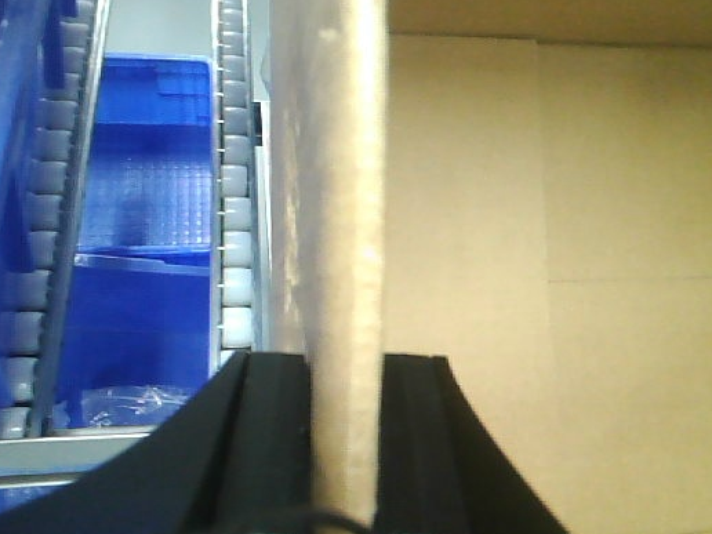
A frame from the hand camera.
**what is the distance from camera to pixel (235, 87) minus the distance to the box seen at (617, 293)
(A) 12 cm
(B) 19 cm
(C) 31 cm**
C

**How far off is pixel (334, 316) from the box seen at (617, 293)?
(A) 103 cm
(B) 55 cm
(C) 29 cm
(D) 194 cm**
C

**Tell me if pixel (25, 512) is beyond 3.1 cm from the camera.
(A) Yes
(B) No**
A

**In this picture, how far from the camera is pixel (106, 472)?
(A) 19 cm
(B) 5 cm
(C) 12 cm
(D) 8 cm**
D

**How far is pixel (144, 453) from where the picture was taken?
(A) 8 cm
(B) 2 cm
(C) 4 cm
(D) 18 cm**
A

